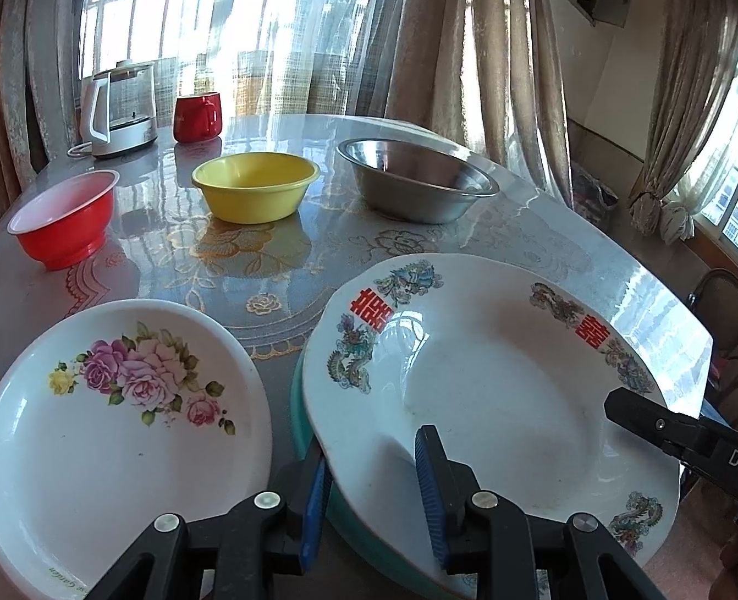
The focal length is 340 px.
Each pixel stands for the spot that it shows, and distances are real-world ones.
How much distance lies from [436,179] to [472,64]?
2.726ft

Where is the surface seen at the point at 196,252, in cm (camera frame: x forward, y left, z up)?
(23.6, 13.3, 4.0)

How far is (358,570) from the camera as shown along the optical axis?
0.318 feet

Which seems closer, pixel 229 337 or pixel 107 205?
pixel 229 337

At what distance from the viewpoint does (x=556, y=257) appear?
14.00 inches

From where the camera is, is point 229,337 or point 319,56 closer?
point 229,337

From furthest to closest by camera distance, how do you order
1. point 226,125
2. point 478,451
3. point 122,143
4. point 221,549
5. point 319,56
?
point 319,56 → point 226,125 → point 122,143 → point 478,451 → point 221,549

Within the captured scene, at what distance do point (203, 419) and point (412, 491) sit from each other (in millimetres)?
93

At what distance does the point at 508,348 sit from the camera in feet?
0.619

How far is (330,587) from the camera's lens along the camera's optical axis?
90mm

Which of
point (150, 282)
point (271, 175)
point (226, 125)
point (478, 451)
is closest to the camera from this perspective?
point (478, 451)

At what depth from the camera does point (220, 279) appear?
215mm

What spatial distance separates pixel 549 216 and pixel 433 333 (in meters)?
0.421

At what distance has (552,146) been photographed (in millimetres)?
1253

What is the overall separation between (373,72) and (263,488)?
4.102 ft

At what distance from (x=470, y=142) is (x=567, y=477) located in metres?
1.085

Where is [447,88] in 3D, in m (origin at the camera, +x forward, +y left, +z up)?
(0.935, -0.251, 0.706)

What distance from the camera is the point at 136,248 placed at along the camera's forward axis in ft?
0.755

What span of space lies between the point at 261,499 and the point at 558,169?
1684 millimetres

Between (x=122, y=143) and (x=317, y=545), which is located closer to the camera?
(x=317, y=545)

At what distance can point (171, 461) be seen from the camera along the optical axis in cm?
11.0

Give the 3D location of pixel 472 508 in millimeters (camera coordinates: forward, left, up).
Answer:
(65, -24, -48)

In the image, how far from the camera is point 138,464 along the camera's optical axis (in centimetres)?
10.5
